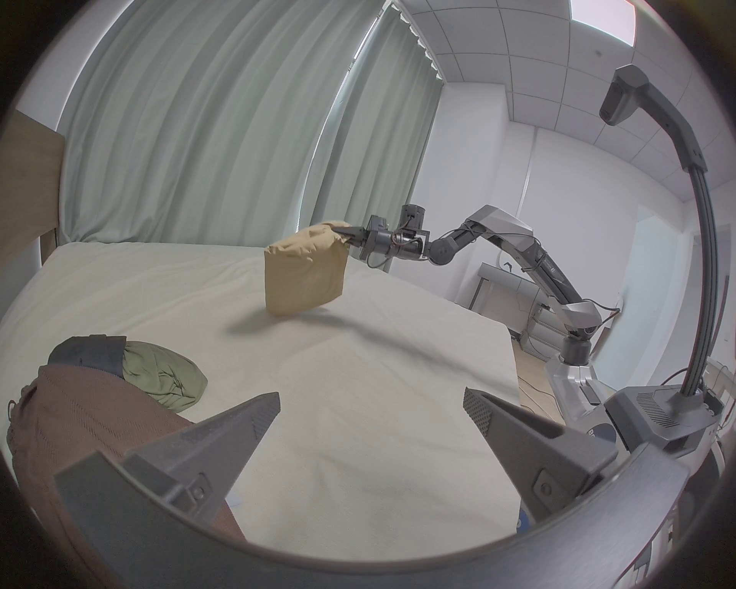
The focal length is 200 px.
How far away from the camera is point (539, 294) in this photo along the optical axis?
1.864 metres

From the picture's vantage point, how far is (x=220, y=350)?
1.001ft

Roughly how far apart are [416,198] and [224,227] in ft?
6.514

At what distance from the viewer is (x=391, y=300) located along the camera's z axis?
0.874m

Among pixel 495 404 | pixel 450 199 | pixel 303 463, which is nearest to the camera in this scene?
pixel 495 404

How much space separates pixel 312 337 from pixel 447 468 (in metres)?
0.370

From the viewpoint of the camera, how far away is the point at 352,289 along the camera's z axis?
0.873 metres

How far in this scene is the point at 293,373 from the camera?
0.327 m

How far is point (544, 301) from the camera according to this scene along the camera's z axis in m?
1.839

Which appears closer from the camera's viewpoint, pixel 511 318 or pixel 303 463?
pixel 303 463

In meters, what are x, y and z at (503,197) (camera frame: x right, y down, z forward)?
(1.816, -1.301, 2.175)

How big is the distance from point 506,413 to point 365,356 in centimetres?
39.9

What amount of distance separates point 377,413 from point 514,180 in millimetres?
3159

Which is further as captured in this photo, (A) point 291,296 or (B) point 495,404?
(A) point 291,296

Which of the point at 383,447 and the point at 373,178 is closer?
the point at 383,447

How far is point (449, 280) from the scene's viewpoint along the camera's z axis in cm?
215.7

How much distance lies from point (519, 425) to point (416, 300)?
38.75 inches

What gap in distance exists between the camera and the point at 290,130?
951mm

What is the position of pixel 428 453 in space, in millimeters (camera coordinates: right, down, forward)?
(92, 241, 244)

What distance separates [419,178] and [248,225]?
193.8 centimetres

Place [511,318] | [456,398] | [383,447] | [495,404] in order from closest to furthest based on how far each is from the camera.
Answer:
[495,404]
[383,447]
[456,398]
[511,318]

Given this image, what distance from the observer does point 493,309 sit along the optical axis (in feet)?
7.914

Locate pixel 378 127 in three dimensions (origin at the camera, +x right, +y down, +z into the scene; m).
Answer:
(0.090, -1.439, 1.396)
